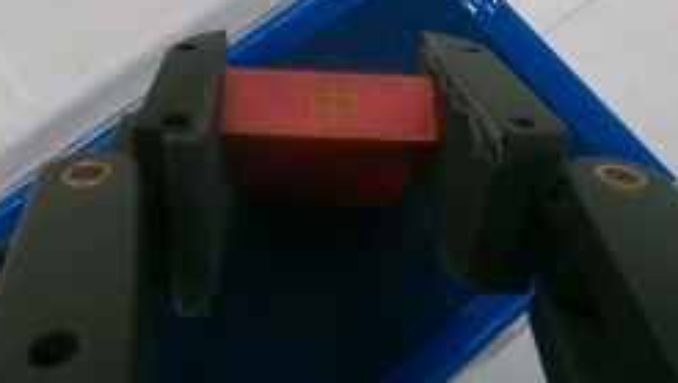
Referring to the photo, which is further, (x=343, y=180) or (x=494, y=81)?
(x=343, y=180)

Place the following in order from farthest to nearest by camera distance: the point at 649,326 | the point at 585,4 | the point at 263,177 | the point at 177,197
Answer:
the point at 585,4, the point at 263,177, the point at 177,197, the point at 649,326

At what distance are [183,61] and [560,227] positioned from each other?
0.202 feet

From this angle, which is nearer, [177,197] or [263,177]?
[177,197]

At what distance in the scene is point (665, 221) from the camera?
0.07 m

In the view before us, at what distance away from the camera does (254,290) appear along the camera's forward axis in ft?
0.40

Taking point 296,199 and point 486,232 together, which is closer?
point 486,232

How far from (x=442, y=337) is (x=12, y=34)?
0.13 meters

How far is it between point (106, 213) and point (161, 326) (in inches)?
2.23

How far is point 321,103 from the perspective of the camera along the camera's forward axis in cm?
9.8

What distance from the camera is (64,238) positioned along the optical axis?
0.06 metres

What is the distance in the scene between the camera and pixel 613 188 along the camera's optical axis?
3.07 inches

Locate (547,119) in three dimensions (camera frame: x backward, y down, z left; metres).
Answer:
(-0.085, -0.010, -0.028)

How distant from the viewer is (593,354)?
0.252ft

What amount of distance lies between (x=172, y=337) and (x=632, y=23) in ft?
0.45

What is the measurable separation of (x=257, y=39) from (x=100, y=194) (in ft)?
0.23

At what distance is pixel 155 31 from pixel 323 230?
0.225ft

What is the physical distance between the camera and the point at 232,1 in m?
0.15

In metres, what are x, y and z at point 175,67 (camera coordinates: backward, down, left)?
(-0.094, -0.020, 0.027)

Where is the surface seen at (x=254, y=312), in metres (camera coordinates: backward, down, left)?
(-0.121, 0.024, 0.017)

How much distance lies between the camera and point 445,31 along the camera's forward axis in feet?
0.45

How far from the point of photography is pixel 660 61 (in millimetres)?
158

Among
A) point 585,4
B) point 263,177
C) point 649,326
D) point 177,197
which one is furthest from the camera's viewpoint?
point 585,4
